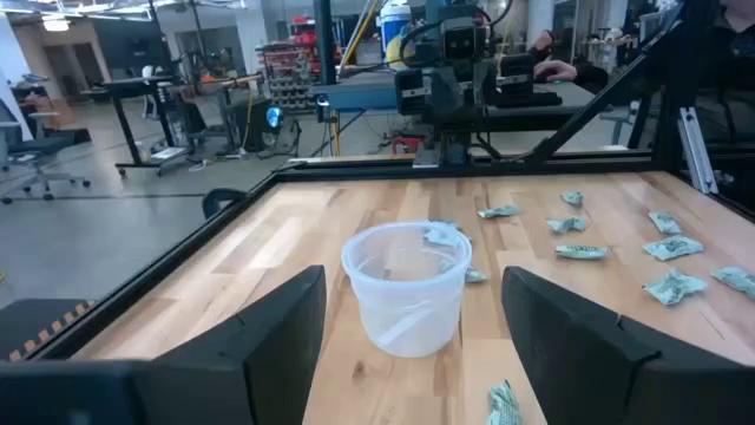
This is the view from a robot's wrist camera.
The lateral and vertical move bringing the gripper in line with the green sachet at (675, 285) is 22 cm right and 10 cm down.
Only counting the approach direction, the translucent whitish cup at (405, 259) is forward of the fingertip plane by 15 cm.
The forward distance from the fingertips along the gripper's pointing direction to the green sachet at (675, 285) is 17 cm.
